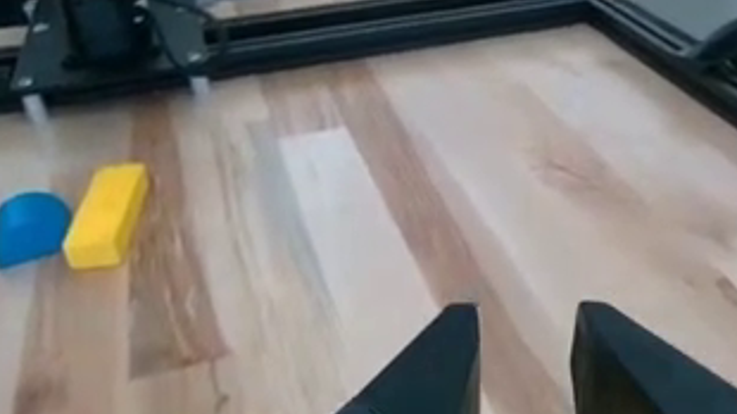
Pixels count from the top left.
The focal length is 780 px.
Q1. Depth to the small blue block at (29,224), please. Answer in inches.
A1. 15.0 in

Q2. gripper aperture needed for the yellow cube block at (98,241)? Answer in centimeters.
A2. 3.0 cm

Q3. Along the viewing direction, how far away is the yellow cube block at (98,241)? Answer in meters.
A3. 0.372 m

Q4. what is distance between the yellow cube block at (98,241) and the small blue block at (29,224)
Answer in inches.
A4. 1.6 in

